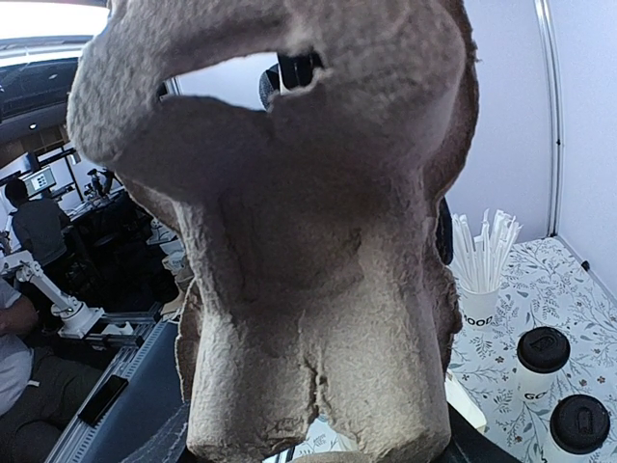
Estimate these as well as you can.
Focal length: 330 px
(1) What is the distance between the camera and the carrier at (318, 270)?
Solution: around 7.3 cm
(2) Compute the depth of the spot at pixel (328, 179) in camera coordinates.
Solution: around 6.6 cm
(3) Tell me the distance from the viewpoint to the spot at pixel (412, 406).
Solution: around 6.0 cm
